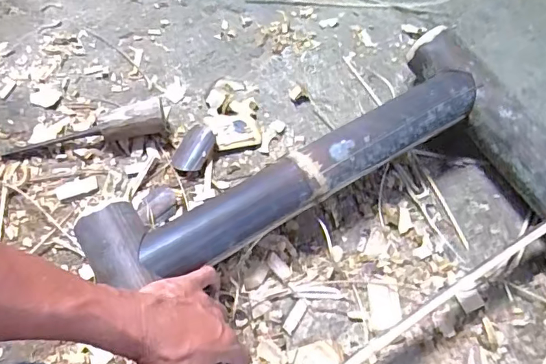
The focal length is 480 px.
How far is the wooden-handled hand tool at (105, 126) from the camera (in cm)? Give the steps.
Opposite edges: (3, 154), (167, 127)
True span across the line of sight ≈ 21.0 cm
Apparent span = √((167 − 3)² + (154 − 127)²) = 166 px
Depth = focal length × true span / apparent span = 480 × 21.0 / 166 = 60.7 cm
